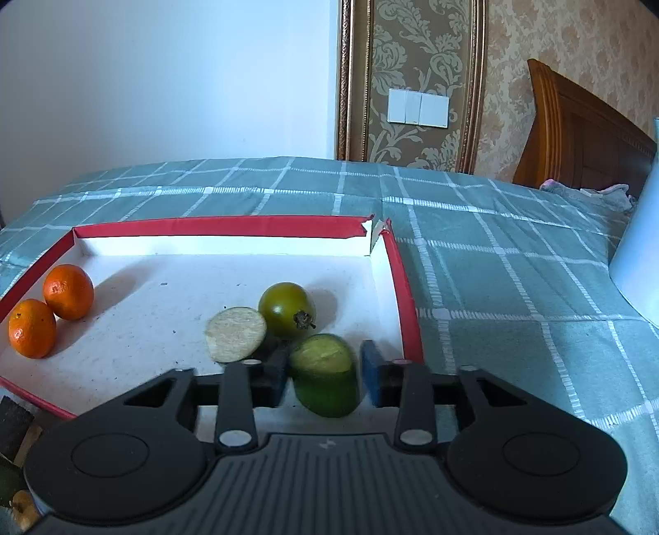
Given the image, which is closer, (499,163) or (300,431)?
(300,431)

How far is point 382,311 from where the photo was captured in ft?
0.666

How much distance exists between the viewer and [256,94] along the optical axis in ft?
2.210

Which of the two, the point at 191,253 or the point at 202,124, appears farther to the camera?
the point at 202,124

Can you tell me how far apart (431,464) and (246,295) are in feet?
0.610

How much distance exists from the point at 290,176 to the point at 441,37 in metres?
0.584

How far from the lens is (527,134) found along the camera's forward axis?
2.615ft

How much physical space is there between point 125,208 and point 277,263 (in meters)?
0.279

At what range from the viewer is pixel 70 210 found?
0.370 metres

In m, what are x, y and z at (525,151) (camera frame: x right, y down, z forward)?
(0.645, -0.401, 0.793)

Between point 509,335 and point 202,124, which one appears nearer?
point 509,335

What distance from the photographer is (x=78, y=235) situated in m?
0.245

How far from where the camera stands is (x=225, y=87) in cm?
64.6

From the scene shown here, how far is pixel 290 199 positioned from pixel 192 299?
20.1 cm

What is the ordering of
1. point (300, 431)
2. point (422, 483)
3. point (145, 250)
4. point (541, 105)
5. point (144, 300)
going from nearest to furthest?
point (422, 483) → point (300, 431) → point (144, 300) → point (145, 250) → point (541, 105)

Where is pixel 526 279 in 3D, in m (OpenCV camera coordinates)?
(0.187, 0.005, 0.247)

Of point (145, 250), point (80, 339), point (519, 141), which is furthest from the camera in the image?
point (519, 141)

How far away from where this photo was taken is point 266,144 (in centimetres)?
75.1

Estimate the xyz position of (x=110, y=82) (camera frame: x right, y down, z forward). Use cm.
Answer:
(-58.1, -51.4, 55.1)

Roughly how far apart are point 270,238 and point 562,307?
0.864ft

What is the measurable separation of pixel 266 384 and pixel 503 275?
9.60 inches

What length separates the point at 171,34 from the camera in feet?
1.728

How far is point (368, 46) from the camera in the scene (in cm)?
56.3
